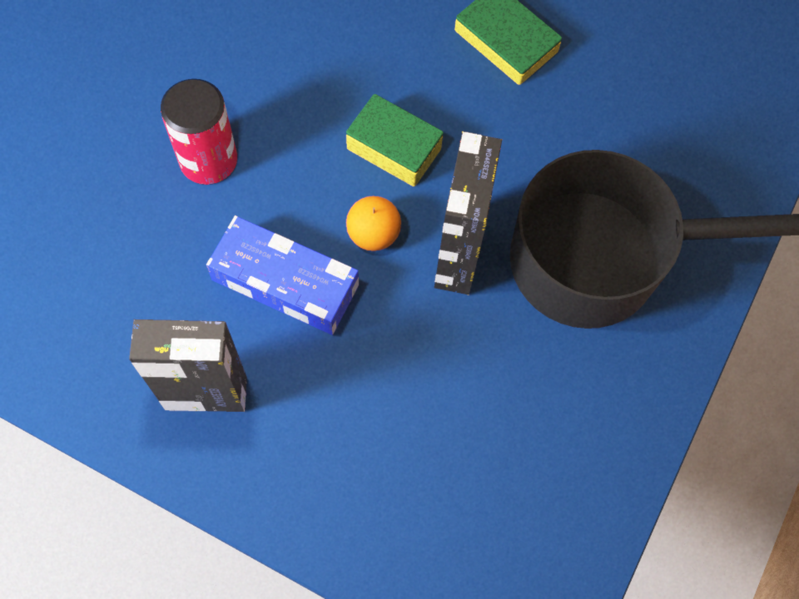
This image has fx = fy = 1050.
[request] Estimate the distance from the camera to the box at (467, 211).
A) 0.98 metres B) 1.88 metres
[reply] A
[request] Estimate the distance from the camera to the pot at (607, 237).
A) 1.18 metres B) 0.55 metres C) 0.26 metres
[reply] A
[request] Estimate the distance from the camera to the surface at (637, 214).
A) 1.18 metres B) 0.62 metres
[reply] A
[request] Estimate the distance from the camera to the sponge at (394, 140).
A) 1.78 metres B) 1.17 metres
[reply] B
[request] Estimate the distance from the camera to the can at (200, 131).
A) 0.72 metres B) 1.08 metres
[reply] B
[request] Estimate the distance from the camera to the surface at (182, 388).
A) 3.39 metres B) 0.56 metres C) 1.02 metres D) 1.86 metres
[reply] C
